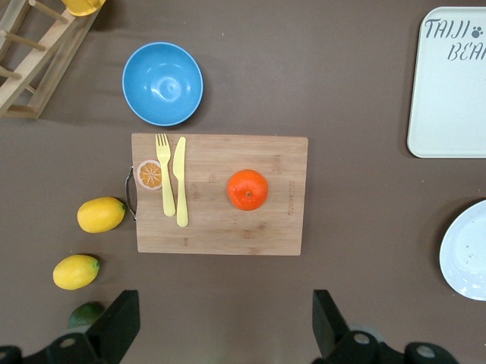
Operator: Do you know how far the fingertips are from the orange located at (x=247, y=189)?
Robot: 35.1 cm.
Operator: How far forward is the cutting board located at (x=220, y=229), measured from the fingertips along where the gripper points?
Robot: 41.7 cm.
Operator: So if I just push forward from here, do I pass within 4 cm of the cutting board located at (x=220, y=229)? Reply YES or NO.
Robot: NO.
